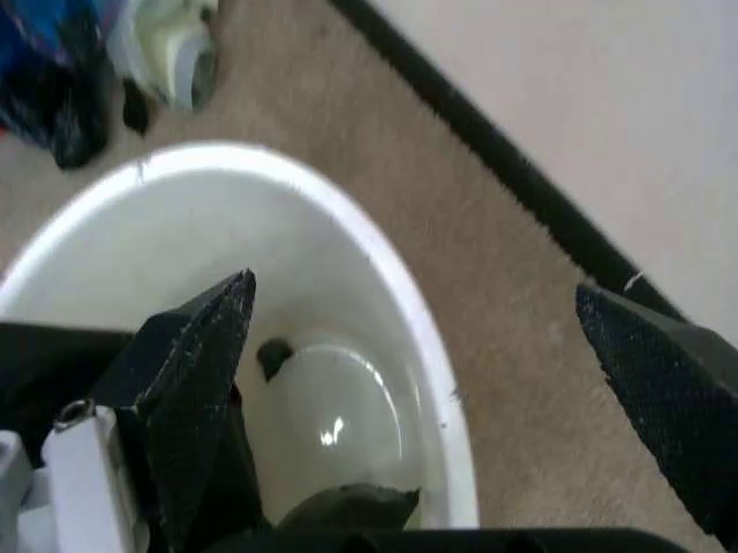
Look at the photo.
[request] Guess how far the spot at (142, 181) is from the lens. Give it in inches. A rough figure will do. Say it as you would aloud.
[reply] Eight inches.
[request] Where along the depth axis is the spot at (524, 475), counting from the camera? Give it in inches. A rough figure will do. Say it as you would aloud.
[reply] Fifteen inches.
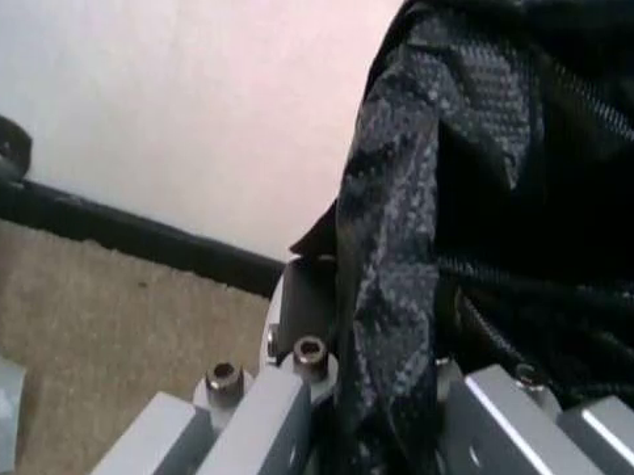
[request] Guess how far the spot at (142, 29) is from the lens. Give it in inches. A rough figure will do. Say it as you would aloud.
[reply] Sixteen inches.
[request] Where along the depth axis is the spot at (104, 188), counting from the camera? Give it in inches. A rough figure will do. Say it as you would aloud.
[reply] Nineteen inches.
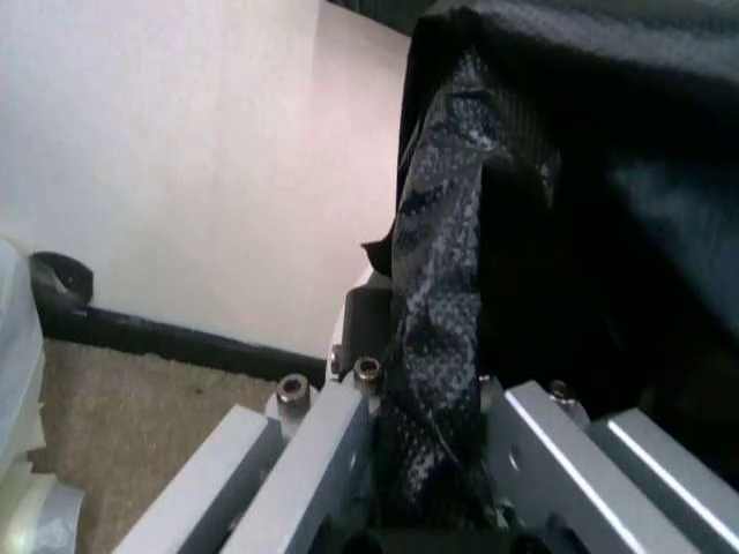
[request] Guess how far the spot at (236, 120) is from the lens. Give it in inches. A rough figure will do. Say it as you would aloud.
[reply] Fourteen inches.
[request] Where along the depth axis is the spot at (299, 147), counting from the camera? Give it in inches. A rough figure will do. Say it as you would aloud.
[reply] Fifteen inches.
